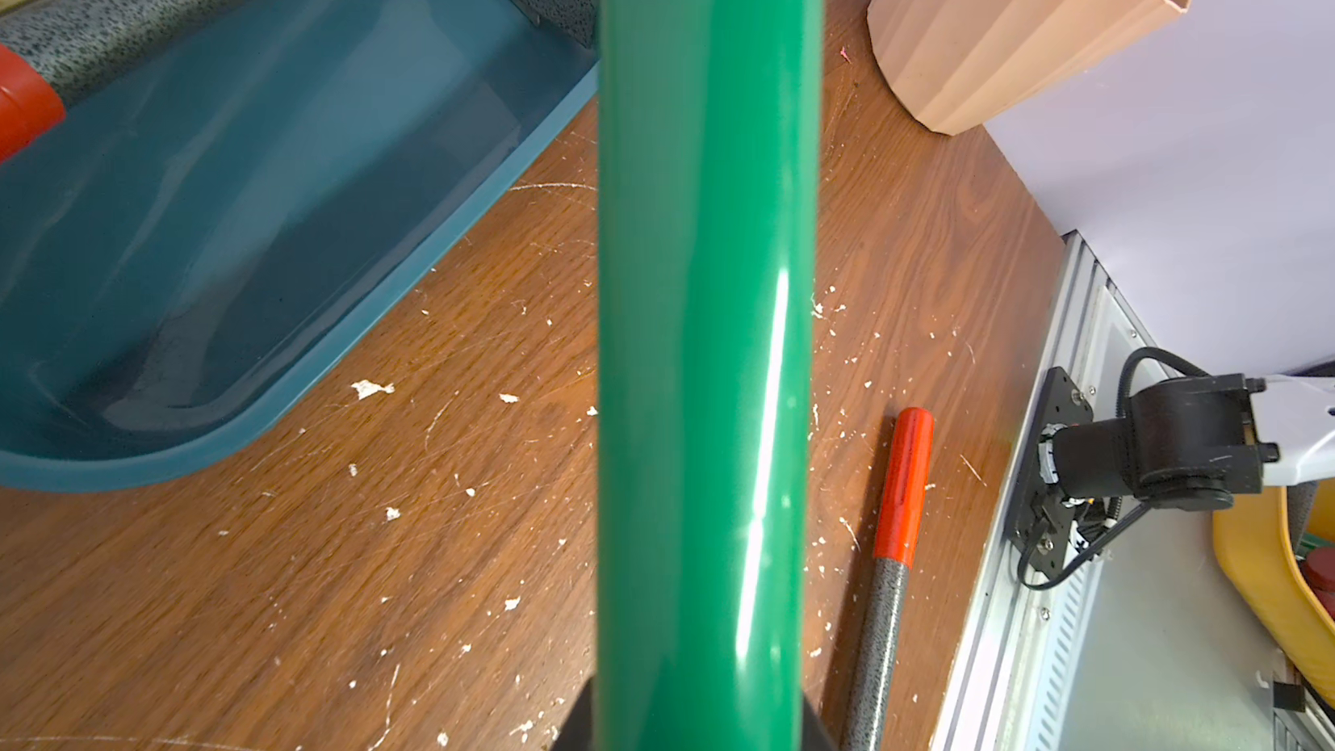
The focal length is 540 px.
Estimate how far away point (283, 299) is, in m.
0.233
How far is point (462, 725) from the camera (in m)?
0.232
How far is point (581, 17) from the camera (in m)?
0.315
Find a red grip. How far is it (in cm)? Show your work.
Pixel: (917, 423)
Opposite edges: (893, 559), (918, 408)
Apparent size = sqrt((918 - 893)^2 + (559 - 408)^2) = 153 px
Physical size: about 10.3 cm
Distance = focal length * physical size / apparent size = 540 * 10.3 / 153 = 36.4 cm
